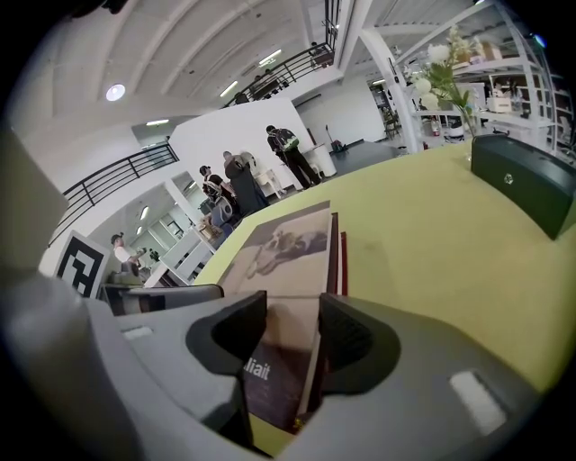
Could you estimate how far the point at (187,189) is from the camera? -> 6.07 m
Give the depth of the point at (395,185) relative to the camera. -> 0.29 m
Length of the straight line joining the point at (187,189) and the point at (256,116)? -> 5.82 m
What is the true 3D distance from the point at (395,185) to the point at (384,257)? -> 0.22 m
